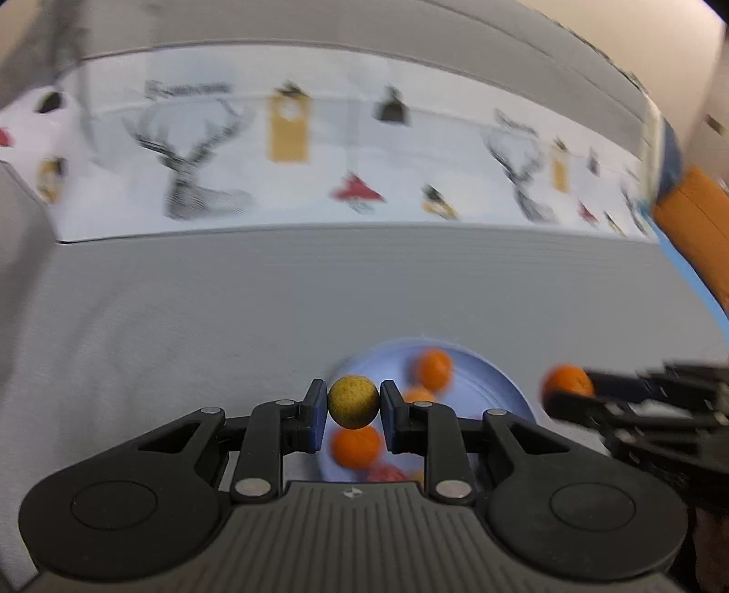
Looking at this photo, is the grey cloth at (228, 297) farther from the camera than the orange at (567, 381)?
yes
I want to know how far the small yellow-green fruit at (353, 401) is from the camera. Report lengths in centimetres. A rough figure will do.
14cm
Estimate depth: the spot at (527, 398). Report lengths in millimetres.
320mm
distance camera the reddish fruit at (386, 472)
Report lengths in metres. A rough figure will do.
0.22m
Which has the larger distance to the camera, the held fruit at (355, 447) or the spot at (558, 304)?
the spot at (558, 304)
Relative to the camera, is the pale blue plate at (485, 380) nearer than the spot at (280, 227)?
yes
